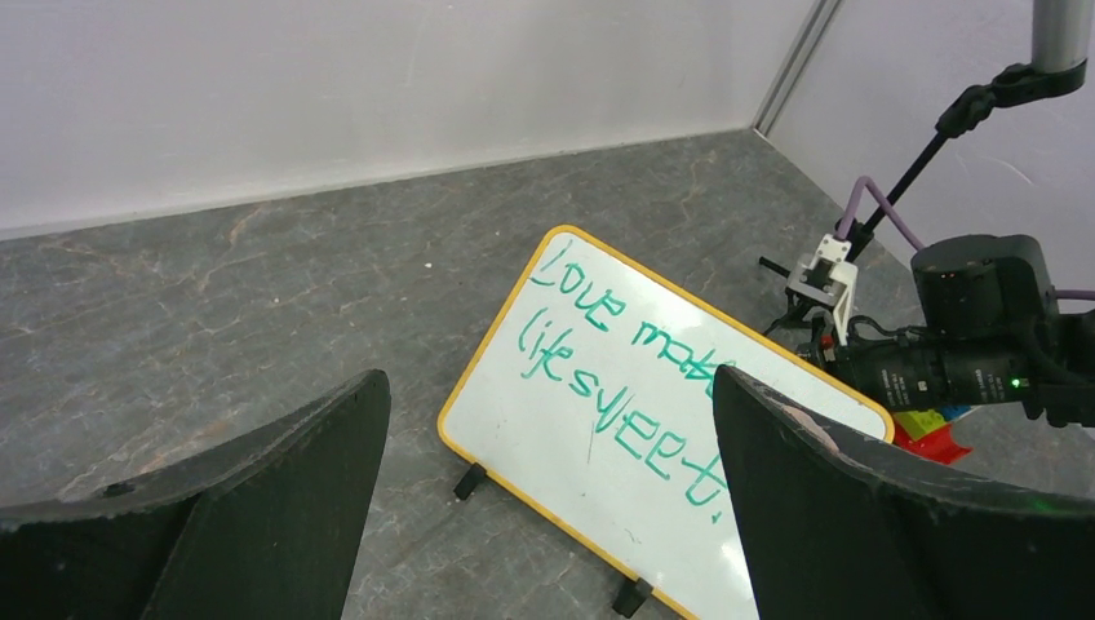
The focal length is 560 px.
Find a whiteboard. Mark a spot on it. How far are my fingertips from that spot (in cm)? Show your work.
Where the fingertips would meet: at (549, 381), depth ≈ 14.9 cm
Whiteboard: at (576, 412), depth ≈ 44.4 cm
Ahead = object depth - fingertip depth = 44.4 - 14.9 = 29.5 cm
Right of the fingertips ≈ 1.8 cm
Down from the fingertips ≈ 6.1 cm
Distance = sqrt(ahead^2 + right^2 + down^2) = sqrt(29.5^2 + 1.8^2 + 6.1^2) = 30.2 cm
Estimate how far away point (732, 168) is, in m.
0.863
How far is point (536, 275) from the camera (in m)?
0.457
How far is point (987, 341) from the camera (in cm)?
37.0
